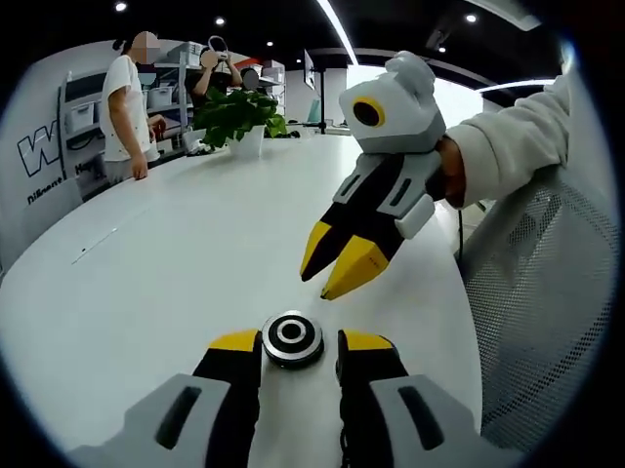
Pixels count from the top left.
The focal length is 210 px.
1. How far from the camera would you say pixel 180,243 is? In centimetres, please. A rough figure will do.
25 centimetres
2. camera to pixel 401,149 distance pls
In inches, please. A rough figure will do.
6 inches
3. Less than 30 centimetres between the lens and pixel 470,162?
yep
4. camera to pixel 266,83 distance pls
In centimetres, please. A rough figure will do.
325 centimetres
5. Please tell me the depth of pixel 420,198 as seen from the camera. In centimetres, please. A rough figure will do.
12 centimetres
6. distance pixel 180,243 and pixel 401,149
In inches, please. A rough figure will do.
11 inches
